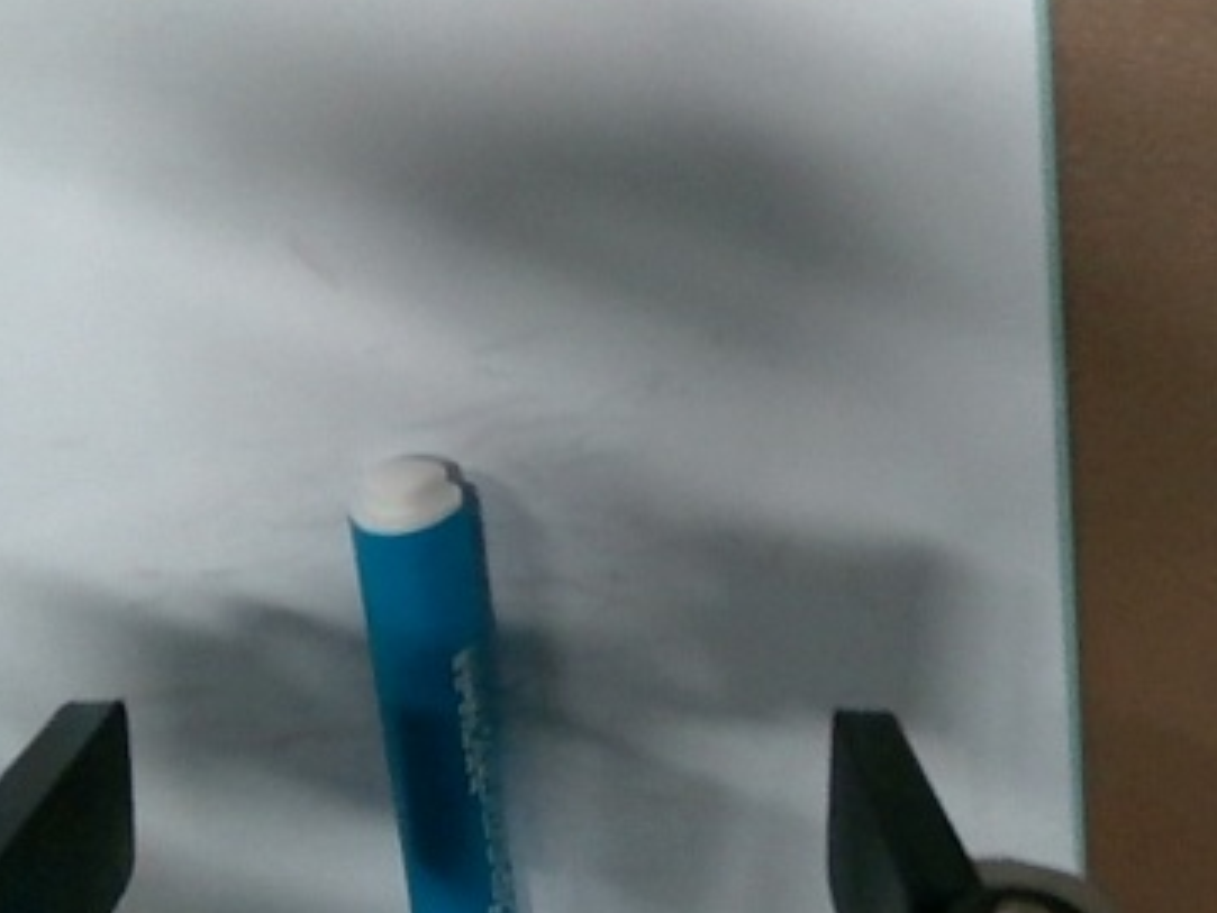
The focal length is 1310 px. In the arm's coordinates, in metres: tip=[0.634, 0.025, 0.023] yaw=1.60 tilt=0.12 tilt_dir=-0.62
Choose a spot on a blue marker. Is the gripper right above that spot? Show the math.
Blue marker: pixel (416, 517)
Where the gripper would land: (510, 669)
Gap right in the picture ≈ -0.011 m
Gap up in the picture ≈ 0.025 m
Picture right, in the arm's axes = (cos(yaw), sin(yaw)) = (cos(1.60), sin(1.60)) = (-0.029, 1.000)
Picture up, in the arm's axes = (-sin(yaw), cos(yaw)) = (-1.000, -0.029)
Move = gap right × picture right + gap up × picture up = -0.011 × (-0.029, 1.000) + 0.025 × (-1.000, -0.029) = (-0.025, -0.012) m
New position = tip + move = (0.634, 0.025) + (-0.025, -0.012) = (0.609, 0.013) m
Distance to move = √((-0.025)² + (-0.012)²) = 0.028 m
Lined up (within 0.02 m)? 0.028 ≥ 0.02, so no
